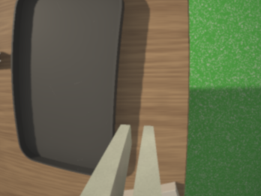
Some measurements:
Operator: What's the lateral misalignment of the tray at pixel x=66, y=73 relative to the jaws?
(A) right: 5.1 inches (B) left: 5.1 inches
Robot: B
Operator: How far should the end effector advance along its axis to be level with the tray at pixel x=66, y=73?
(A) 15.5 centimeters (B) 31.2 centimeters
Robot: A
